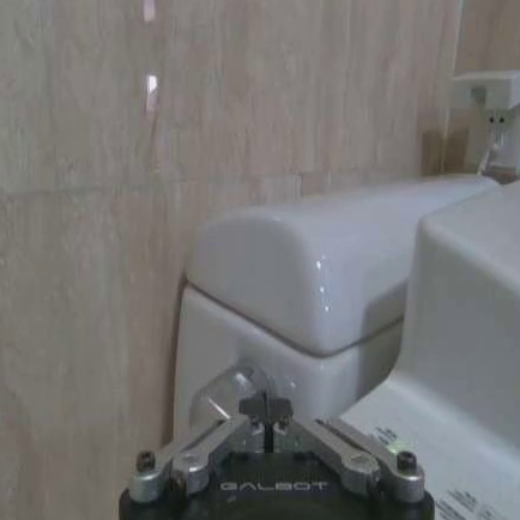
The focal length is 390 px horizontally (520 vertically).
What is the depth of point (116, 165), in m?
0.306
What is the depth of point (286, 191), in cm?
46.5
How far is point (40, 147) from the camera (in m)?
0.264
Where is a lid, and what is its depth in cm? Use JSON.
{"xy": [315, 267], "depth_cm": 25.5}
